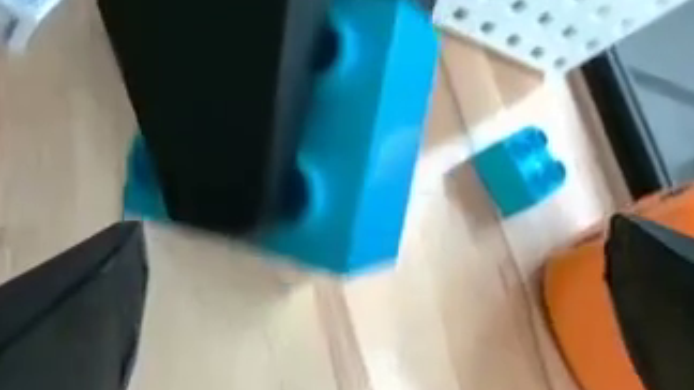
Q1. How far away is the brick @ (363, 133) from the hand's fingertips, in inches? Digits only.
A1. 1.4

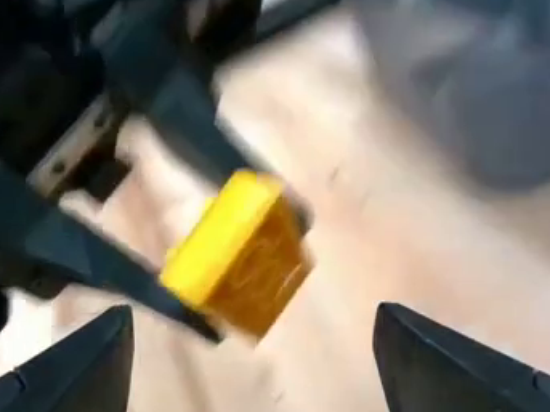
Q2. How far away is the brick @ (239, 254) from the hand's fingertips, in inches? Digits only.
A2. 0.6

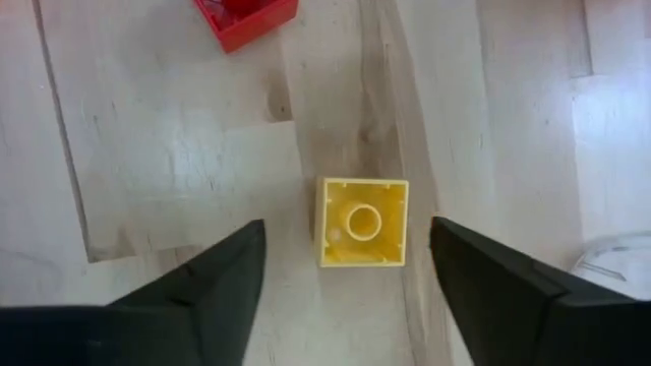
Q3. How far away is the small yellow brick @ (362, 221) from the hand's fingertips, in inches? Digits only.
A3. 0.8

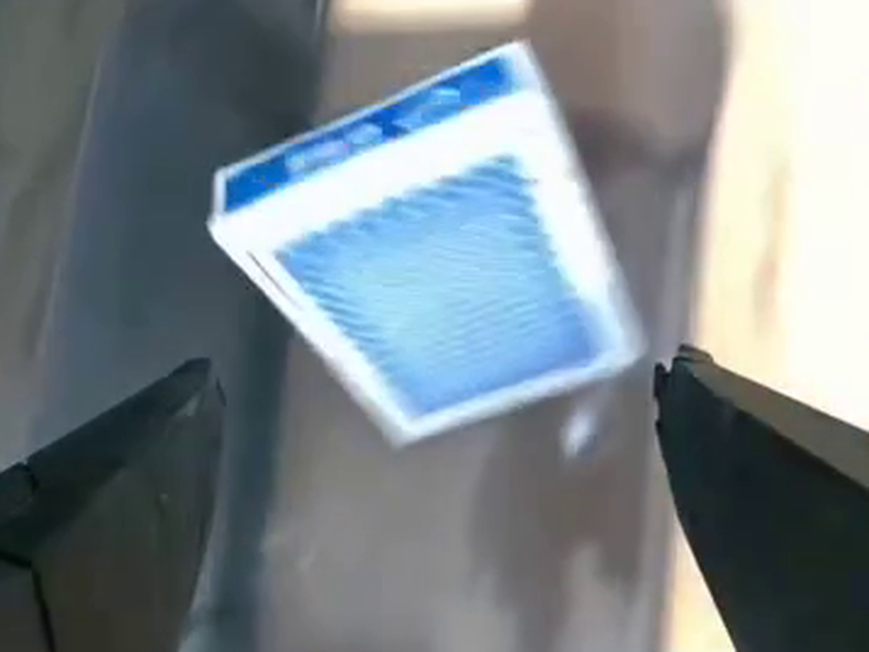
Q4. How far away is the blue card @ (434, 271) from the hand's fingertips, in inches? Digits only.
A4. 2.5

